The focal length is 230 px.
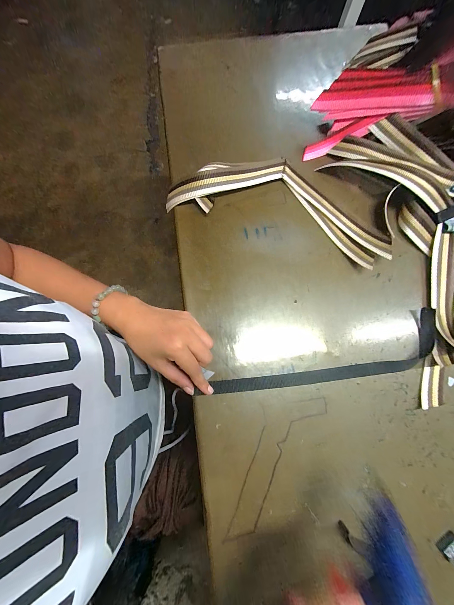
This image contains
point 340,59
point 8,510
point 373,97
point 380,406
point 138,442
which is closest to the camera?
point 8,510

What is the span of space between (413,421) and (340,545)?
0.542ft

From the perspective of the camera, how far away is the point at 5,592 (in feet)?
0.403

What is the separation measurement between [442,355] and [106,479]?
0.400m

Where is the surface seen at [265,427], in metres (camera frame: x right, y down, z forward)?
(0.048, 0.157, 0.283)

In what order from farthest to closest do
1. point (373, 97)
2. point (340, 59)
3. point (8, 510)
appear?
point (340, 59) → point (373, 97) → point (8, 510)

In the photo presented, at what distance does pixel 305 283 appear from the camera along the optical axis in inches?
12.76

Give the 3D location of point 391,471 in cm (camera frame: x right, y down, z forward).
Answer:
(19.8, 20.4, 27.1)

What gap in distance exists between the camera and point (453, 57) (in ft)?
0.907

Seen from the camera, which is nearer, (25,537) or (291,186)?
(25,537)

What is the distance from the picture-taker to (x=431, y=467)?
0.274 m

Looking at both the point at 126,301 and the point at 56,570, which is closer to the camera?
the point at 56,570

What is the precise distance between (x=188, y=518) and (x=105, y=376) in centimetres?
33.3

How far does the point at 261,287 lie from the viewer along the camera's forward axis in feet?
1.057

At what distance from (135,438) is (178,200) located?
0.322 m

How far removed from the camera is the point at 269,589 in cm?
22.7

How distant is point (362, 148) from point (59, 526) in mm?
543

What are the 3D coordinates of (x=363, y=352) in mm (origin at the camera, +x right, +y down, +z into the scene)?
(184, 68, 305)

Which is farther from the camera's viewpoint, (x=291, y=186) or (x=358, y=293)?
(x=291, y=186)

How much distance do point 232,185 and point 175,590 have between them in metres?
0.852

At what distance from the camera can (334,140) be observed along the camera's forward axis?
14.21 inches

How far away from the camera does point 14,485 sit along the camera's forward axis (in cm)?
13.8

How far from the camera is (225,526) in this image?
25.9cm
